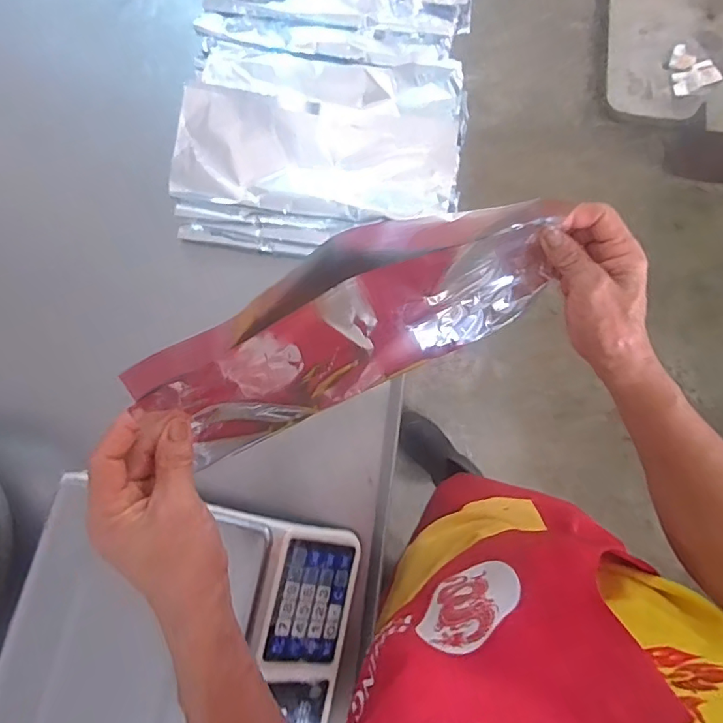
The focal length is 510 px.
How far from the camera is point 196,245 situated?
0.69 meters

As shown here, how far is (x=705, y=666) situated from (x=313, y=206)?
54.4cm

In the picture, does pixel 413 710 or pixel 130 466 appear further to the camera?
pixel 130 466

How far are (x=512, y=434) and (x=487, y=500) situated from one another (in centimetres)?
87.0

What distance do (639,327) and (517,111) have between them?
4.665 ft

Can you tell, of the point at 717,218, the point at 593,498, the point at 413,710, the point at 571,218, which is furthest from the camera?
the point at 717,218

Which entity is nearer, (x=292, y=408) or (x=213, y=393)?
(x=213, y=393)

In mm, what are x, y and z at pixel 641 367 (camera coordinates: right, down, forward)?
(218, 2, 409)

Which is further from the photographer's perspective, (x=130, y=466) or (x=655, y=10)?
(x=655, y=10)

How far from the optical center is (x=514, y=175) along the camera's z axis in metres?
1.55

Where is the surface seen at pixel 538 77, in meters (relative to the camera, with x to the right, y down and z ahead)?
(0.572, -0.931, 1.624)

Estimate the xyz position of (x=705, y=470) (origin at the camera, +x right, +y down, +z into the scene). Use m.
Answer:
(0.257, 0.079, 0.400)

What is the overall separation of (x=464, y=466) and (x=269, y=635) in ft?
2.52

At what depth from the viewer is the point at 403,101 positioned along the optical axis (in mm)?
657

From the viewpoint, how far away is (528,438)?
146.9cm

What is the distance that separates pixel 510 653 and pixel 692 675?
106mm

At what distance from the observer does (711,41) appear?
1.61 metres

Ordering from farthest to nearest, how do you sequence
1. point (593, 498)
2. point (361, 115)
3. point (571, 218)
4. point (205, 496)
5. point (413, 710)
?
point (593, 498), point (205, 496), point (361, 115), point (571, 218), point (413, 710)

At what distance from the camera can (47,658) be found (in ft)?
1.66

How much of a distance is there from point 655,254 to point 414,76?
121.4 cm

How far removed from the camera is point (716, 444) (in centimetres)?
40.1

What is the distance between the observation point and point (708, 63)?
1.58 meters

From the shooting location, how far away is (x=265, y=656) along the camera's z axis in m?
0.51
